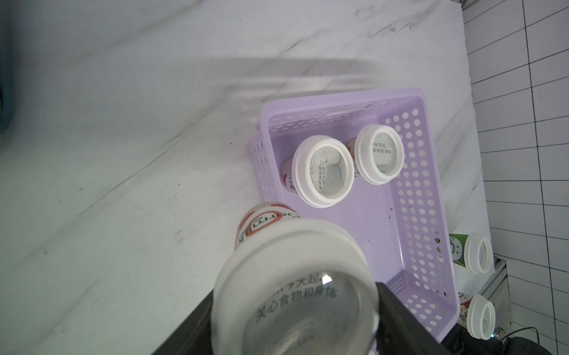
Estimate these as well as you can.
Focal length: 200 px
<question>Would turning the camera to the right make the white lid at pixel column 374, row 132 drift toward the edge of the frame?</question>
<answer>no</answer>
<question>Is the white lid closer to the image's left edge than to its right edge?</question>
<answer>no</answer>
